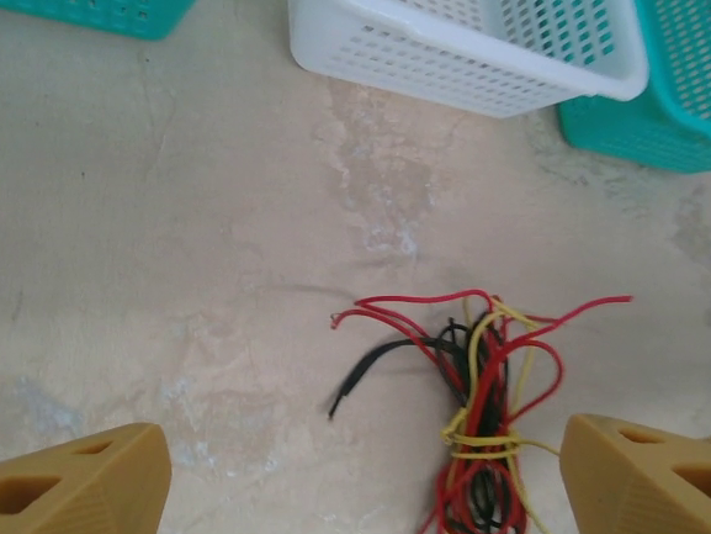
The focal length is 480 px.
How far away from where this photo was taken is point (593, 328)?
397 millimetres

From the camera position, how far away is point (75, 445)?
82mm

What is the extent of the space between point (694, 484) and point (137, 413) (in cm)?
22.8

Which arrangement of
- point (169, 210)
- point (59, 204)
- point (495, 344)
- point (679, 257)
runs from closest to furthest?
point (59, 204) < point (169, 210) < point (495, 344) < point (679, 257)

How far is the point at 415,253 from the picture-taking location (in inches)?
13.12

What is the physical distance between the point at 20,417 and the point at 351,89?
27.6 centimetres

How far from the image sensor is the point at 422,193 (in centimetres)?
34.9

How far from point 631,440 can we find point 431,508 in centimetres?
24.2

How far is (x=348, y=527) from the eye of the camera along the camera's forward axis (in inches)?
10.43

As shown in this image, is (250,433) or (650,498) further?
(250,433)

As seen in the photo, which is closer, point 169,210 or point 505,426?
point 169,210

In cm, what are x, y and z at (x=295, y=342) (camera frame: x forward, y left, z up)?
(27.8, 3.5, -4.3)

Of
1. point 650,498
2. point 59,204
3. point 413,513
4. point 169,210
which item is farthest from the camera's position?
point 413,513

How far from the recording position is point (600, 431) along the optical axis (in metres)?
0.08

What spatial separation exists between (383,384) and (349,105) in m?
0.19

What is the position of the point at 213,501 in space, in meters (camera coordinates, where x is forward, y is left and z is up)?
(0.238, 0.070, -0.116)

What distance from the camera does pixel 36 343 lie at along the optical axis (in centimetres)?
22.1

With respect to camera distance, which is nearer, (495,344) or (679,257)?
(495,344)

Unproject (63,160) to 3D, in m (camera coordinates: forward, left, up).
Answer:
(0.245, 0.150, 0.055)

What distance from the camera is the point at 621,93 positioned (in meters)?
0.31

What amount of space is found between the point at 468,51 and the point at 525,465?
270mm

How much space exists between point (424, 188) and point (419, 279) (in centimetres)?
7.0

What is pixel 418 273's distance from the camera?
33.0 cm
